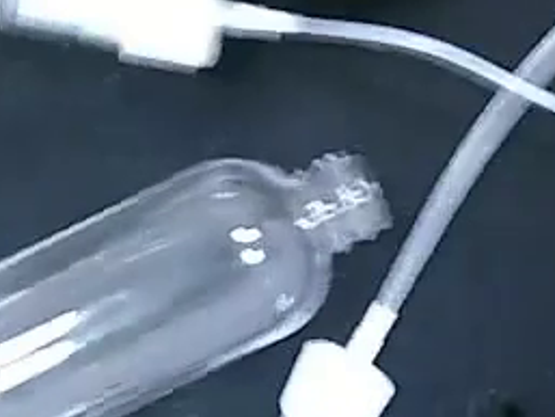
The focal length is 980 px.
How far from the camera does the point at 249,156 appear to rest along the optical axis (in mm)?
234

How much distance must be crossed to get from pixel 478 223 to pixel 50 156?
104 mm

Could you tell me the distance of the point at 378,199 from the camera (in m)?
0.24

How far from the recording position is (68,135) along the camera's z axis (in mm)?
226

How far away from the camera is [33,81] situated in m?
0.22

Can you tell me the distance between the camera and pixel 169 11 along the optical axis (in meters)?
0.21

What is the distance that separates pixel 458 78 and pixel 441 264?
0.151 ft

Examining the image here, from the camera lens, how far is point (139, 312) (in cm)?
22.5

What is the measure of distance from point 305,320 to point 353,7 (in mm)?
75

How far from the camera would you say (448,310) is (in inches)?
9.84

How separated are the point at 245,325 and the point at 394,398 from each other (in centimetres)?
5.1

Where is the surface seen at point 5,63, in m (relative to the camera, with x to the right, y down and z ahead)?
(-0.059, -0.031, 0.221)

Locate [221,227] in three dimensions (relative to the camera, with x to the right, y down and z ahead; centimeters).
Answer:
(-1.3, 0.4, 22.5)

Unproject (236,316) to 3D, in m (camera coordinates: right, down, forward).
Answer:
(-0.010, 0.025, 0.228)

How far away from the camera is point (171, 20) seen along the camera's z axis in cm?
21.1

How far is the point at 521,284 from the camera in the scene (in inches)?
9.90
